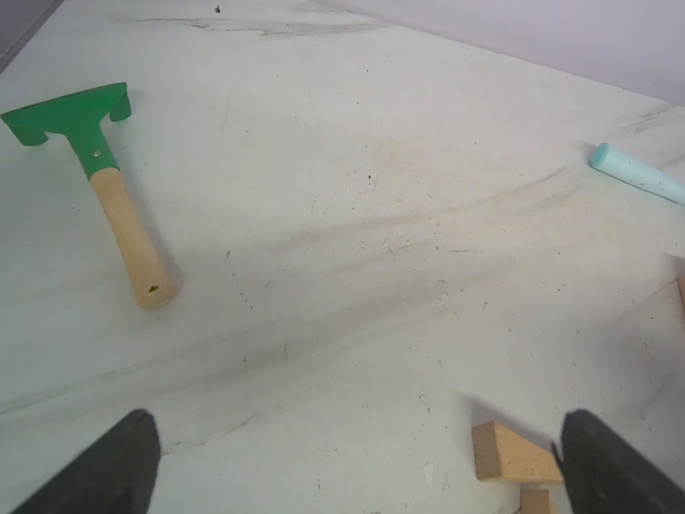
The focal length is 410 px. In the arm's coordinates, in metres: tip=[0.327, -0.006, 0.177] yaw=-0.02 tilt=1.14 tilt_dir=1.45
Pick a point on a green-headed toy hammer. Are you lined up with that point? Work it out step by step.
Green-headed toy hammer: pixel (71, 114)
Spot straight below the gripper: (294, 496)
Gap right in the picture ~ -0.170 m
Gap up in the picture ~ 0.188 m
Picture right, in the arm's axes = (cos(yaw), sin(yaw)) = (cos(-0.02), sin(-0.02)) = (1.000, -0.020)
Picture up, in the arm's axes = (-sin(yaw), cos(yaw)) = (0.020, 1.000)
Move = gap right * picture right + gap up * picture up = -0.170 * (1.000, -0.020) + 0.188 * (0.020, 1.000) = (-0.166, 0.191) m
New position = tip + move = (0.327, -0.006) + (-0.166, 0.191) = (0.161, 0.185) m
Distance to move = sqrt((-0.166)**2 + 0.191**2) = 0.253 m
Lined up (within 0.02 m)? 0.253 >= 0.02, so no
